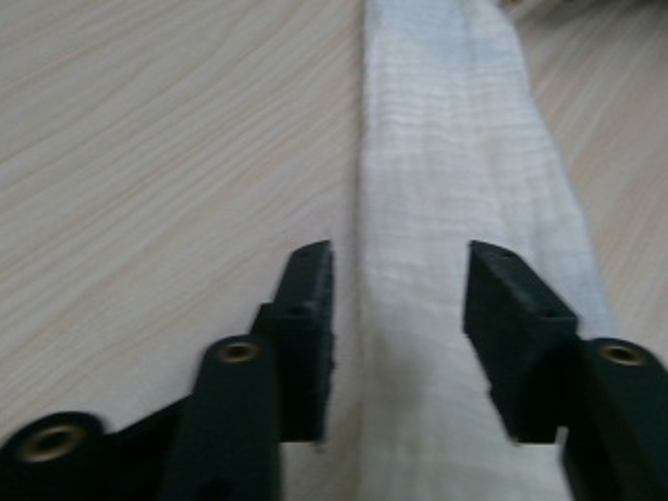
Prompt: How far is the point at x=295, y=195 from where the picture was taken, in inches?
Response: I'd say 7.1in.

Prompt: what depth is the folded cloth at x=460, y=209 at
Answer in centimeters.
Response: About 17.5cm from the camera.

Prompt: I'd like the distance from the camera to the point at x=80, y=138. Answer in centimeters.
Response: 19.8cm or so.

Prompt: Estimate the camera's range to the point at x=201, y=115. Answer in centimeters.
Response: Somewhere near 20.4cm.

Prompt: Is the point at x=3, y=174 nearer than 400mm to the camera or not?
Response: Yes.

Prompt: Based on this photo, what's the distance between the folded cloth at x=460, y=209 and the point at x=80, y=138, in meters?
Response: Looks like 0.162m.

